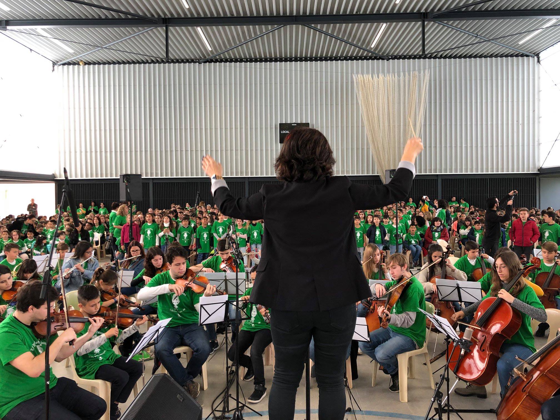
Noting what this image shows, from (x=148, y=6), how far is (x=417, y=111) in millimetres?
11724

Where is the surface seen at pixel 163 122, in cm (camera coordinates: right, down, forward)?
(-529, -396, 1972)

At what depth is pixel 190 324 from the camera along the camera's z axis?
4508 millimetres

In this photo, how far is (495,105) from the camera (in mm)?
19281

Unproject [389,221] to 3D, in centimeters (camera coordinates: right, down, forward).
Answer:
(310, 32, 1232)

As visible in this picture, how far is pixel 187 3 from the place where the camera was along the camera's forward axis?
13609 mm

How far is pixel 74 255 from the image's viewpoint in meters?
6.58

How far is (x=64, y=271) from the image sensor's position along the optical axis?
6184 millimetres

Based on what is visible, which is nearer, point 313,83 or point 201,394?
point 201,394

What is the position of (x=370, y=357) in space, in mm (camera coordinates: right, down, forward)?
(1083, 1774, 5207)

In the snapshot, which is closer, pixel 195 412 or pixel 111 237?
pixel 195 412

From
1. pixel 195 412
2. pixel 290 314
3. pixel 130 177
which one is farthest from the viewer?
pixel 130 177

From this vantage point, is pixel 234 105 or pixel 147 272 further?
pixel 234 105

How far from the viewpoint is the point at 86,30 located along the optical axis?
627 inches

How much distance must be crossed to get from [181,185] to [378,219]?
11719mm

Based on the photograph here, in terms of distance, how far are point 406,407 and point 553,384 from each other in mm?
1361

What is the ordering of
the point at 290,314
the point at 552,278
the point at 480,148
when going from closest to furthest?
the point at 290,314 < the point at 552,278 < the point at 480,148

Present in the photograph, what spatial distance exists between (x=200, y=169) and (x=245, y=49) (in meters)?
5.53

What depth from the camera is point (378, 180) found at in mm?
19750

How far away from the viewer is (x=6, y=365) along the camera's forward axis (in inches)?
106

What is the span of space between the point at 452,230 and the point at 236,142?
10.4 m

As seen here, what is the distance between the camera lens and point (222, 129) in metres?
19.8

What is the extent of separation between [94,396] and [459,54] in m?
20.2
